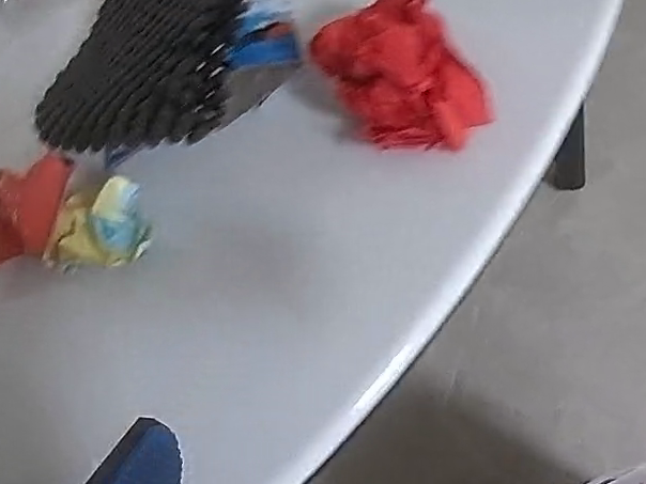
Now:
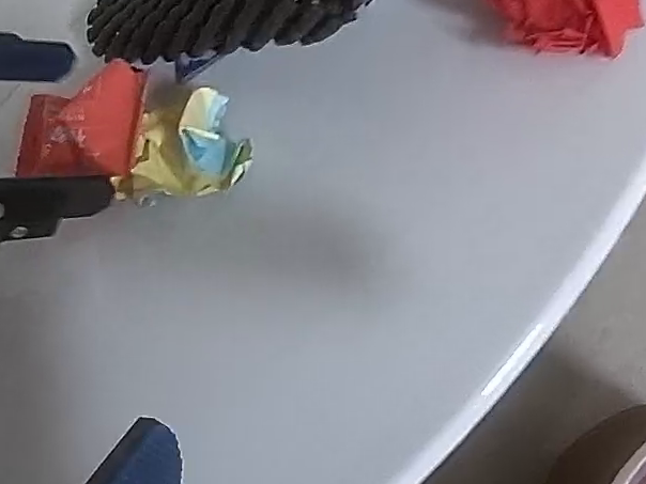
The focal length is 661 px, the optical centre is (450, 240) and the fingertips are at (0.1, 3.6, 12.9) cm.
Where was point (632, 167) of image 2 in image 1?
[468, 244]
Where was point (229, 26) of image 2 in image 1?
[129, 127]
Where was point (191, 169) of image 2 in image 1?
[103, 245]
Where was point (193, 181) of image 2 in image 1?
[107, 254]
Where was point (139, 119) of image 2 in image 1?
[63, 202]
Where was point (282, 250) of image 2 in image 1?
[176, 314]
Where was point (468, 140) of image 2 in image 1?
[326, 226]
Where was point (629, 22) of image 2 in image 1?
[474, 120]
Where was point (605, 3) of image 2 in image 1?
[447, 104]
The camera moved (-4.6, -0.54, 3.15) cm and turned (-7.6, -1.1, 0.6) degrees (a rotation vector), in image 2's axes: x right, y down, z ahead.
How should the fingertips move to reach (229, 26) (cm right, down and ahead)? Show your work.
Match in image 1: (129, 127)
Lens distortion: too large to triangulate
Depth: about 17.7 cm
Right of the camera: about -6.4 cm
Down from the camera: about -6.2 cm
From the fingertips = (right, down, depth) - fingertips = (-6.4, -6.2, 17.7) - (0.1, 3.6, 12.9) = (-6.5, -9.8, 4.8) cm
If I closed now, would that point be between the fingertips? no
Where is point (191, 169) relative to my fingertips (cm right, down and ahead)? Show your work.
Match in image 1: (103, 245)
Lens distortion: too large to triangulate
Depth: about 19.9 cm
Right of the camera: about -8.3 cm
Down from the camera: about -2.3 cm
From the fingertips = (right, down, depth) - fingertips = (-8.3, -2.3, 19.9) - (0.1, 3.6, 12.9) = (-8.4, -5.9, 7.0) cm
If I closed now, would that point be between the fingertips? no
